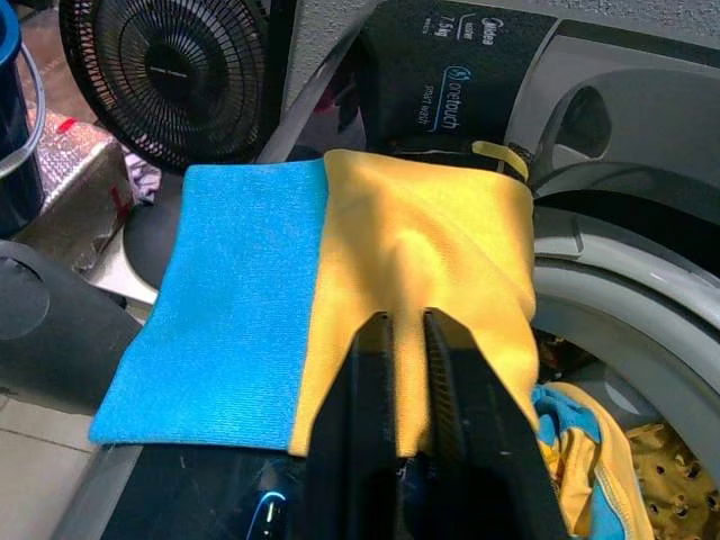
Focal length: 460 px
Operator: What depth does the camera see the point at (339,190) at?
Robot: The point at (339,190) sits about 15.3 cm away.
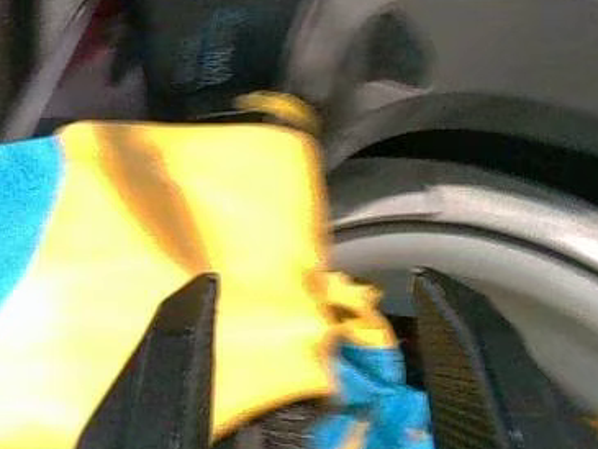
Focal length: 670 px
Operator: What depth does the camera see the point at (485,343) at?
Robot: The point at (485,343) sits about 8.8 cm away.
